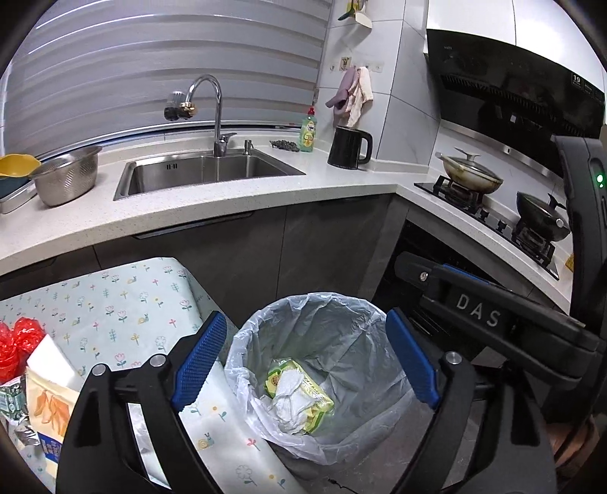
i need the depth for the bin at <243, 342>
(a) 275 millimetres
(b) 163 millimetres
(a) 275 millimetres
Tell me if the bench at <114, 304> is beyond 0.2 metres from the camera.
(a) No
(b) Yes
(b) Yes
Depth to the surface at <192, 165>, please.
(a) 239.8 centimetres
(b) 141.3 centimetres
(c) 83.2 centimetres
(c) 83.2 centimetres
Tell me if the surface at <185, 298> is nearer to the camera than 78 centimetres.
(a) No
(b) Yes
(b) Yes
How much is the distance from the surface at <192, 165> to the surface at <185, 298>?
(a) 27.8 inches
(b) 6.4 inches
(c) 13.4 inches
(a) 27.8 inches
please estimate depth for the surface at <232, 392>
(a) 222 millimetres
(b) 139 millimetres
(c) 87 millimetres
(a) 222 millimetres
